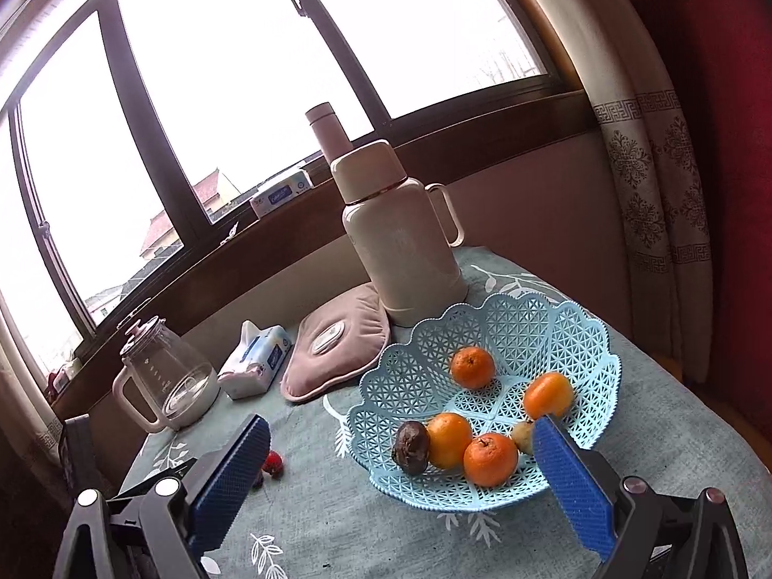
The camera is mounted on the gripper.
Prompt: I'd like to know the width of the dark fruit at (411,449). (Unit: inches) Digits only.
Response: 1.0

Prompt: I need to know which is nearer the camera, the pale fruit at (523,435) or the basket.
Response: pale fruit

